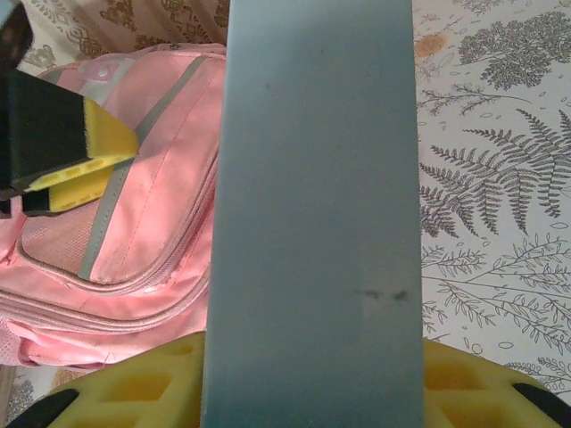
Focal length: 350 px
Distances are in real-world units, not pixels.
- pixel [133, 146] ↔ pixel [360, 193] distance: 0.214 m.
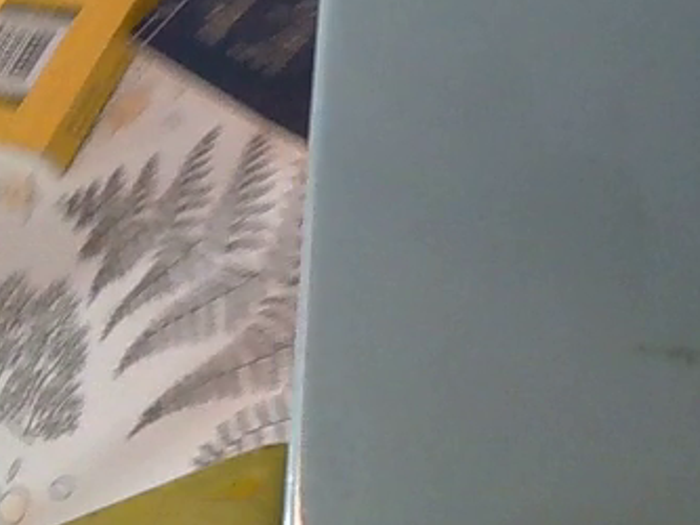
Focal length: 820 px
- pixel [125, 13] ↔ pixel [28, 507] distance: 0.150 m.
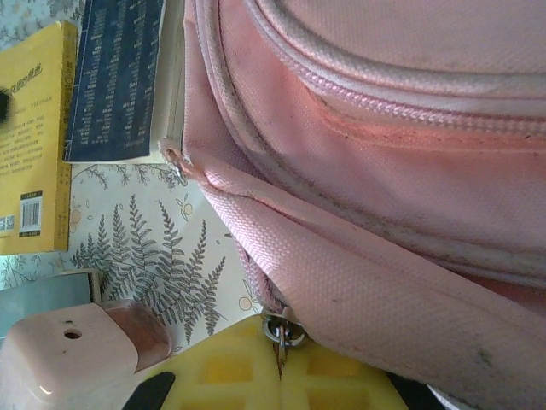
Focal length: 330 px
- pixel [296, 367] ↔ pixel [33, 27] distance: 0.445 m.
